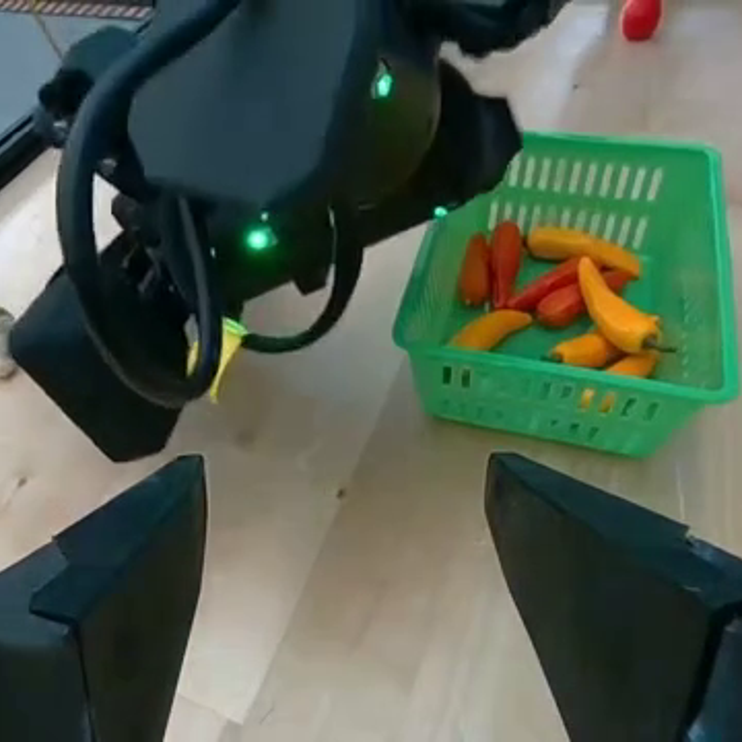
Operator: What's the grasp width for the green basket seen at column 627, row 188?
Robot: 11.4 centimetres
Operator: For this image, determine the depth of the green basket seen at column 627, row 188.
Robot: 31.5 centimetres
